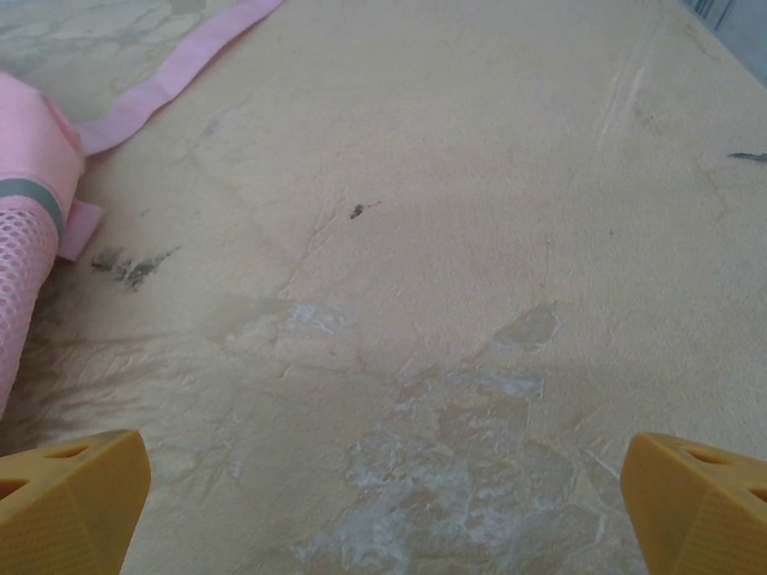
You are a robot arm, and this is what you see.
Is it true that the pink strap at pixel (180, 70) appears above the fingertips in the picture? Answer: yes
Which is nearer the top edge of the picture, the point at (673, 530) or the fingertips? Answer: the fingertips
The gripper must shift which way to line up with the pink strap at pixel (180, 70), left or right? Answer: left
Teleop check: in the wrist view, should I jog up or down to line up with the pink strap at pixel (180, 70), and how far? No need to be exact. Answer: up: 3 in
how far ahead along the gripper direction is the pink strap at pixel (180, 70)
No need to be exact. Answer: ~10 in
